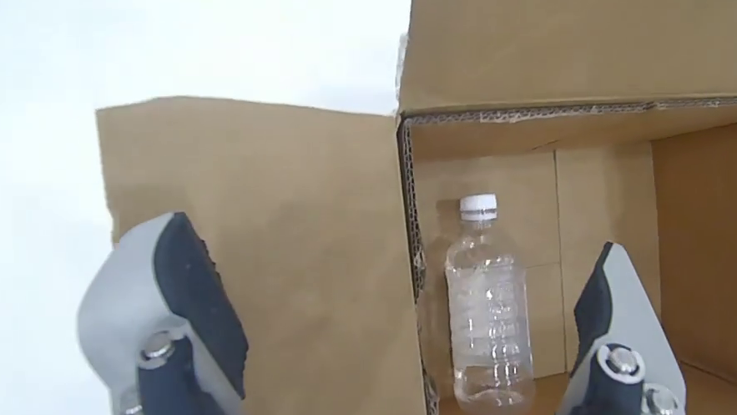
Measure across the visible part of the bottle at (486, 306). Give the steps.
Real size ~ 6.4 cm
Opposite edges: (449, 309), (526, 304)
Apparent size = sqrt((526 - 449)**2 + (309 - 304)**2) = 77 px
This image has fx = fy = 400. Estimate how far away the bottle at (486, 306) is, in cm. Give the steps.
Distance from the camera = focal length * real size / apparent size = 400 * 6.4 / 77 = 33.2 cm
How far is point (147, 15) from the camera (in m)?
0.313
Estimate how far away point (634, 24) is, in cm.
17.6
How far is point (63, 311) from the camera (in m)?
0.309
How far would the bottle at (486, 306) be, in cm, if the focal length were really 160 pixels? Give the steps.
Distance from the camera = focal length * real size / apparent size = 160 * 6.4 / 77 = 13.3 cm
